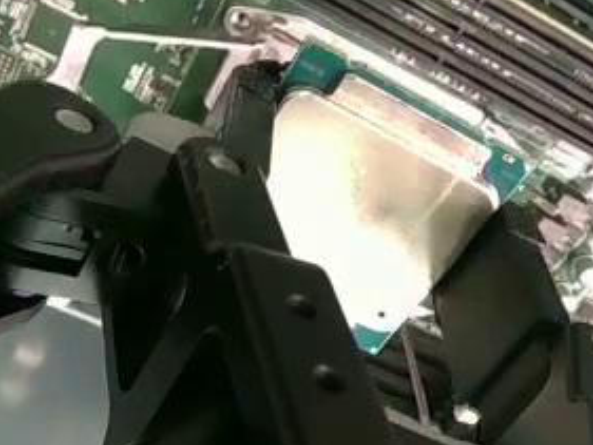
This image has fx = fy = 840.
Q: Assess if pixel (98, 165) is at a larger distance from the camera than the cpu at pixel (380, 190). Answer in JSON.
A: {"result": false}
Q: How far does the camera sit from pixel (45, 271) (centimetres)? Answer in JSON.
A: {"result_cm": 10.8}
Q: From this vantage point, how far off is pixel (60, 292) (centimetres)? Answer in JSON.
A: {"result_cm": 10.9}
